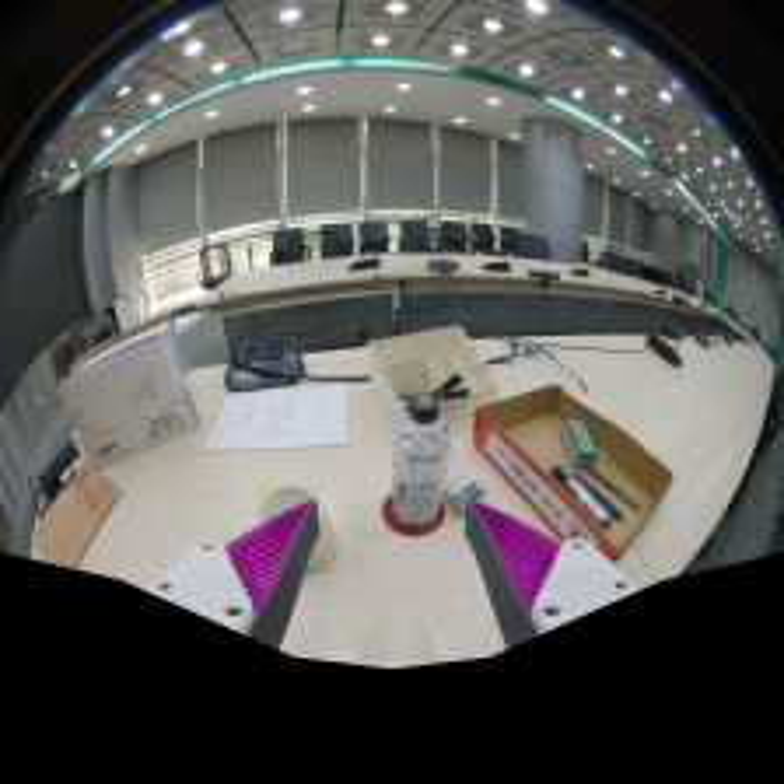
1. 0.039 m wide hole, the bottle pass or not
(yes/no)
No.
2. how far away is the bottle from the camera in this shot
Approximately 0.310 m.
3. Which is nearer in depth, the big white carton at 145,383 or the white mug at 281,498?
The white mug.
4. Kindly provide the distance between the big white carton at 145,383 and the white mug at 281,498.
Approximately 0.393 m.
